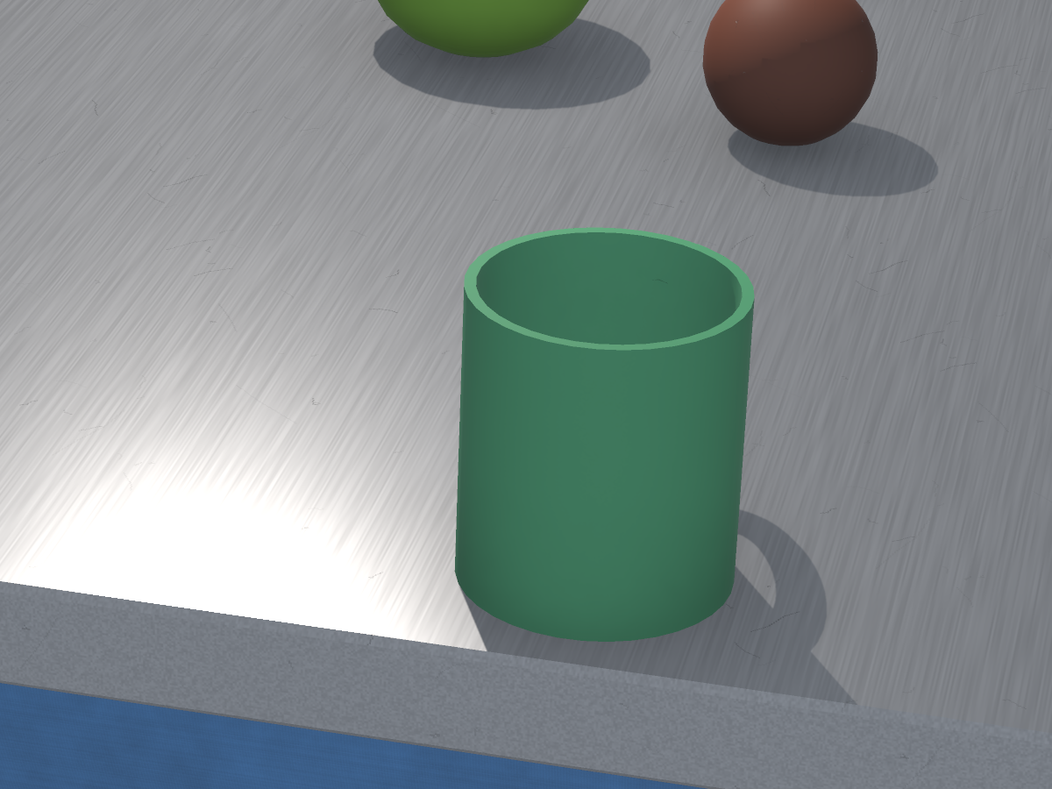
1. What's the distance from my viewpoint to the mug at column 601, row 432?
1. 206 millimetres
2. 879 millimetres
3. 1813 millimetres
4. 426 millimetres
2
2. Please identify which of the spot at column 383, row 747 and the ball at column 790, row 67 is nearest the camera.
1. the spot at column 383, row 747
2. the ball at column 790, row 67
2
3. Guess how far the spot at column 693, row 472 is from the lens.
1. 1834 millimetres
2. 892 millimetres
2
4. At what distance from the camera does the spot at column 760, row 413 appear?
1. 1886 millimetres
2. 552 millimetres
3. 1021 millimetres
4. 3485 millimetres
3
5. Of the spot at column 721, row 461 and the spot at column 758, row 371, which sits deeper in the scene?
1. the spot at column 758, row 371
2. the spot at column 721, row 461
1
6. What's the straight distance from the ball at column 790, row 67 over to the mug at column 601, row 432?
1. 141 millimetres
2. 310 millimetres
2
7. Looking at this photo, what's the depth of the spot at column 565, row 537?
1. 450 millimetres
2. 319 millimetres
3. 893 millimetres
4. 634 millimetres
3
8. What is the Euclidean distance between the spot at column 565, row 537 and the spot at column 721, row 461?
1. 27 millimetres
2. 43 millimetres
2
